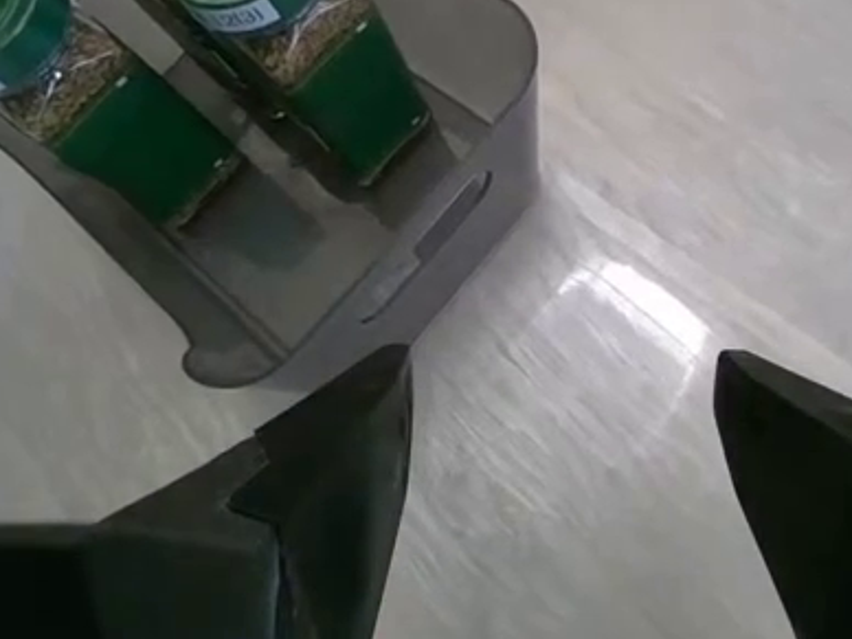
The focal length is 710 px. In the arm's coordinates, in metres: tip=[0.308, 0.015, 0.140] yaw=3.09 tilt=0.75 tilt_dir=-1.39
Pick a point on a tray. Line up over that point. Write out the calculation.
Tray: at (308, 273)
Where the gripper would land: (615, 456)
Gap right in the image ~ -0.118 m
Gap up in the image ~ 0.073 m
Image right, in the arm's axes = (cos(yaw), sin(yaw)) = (cos(3.09), sin(3.09)) = (-0.999, 0.052)
Image up, in the arm's axes = (-sin(yaw), cos(yaw)) = (-0.052, -0.999)
Move = gap right * image right + gap up * image up = -0.118 * (-0.999, 0.052) + 0.073 * (-0.052, -0.999) = (0.114, -0.079) m
Goal = tip + move = (0.308, 0.015) + (0.114, -0.079) = (0.422, -0.064) m
Length of the move = sqrt(0.114**2 + (-0.079)**2) = 0.139 m
Lined up to begin with (within 0.02 m)? 0.139 >= 0.02, so no
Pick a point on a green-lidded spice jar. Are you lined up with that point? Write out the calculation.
Green-lidded spice jar: at (1, 38)
Where the gripper would land: (615, 456)
Gap right in the image ~ -0.161 m
Gap up in the image ~ 0.108 m
Image right, in the arm's axes = (cos(yaw), sin(yaw)) = (cos(3.09), sin(3.09)) = (-0.999, 0.052)
Image up, in the arm's axes = (-sin(yaw), cos(yaw)) = (-0.052, -0.999)
Move = gap right * image right + gap up * image up = -0.161 * (-0.999, 0.052) + 0.108 * (-0.052, -0.999) = (0.155, -0.116) m
Goal = tip + move = (0.308, 0.015) + (0.155, -0.116) = (0.463, -0.101) m
Length of the move = sqrt(0.155**2 + (-0.116)**2) = 0.194 m
Lined up (within 0.02 m)? 0.194 >= 0.02, so no
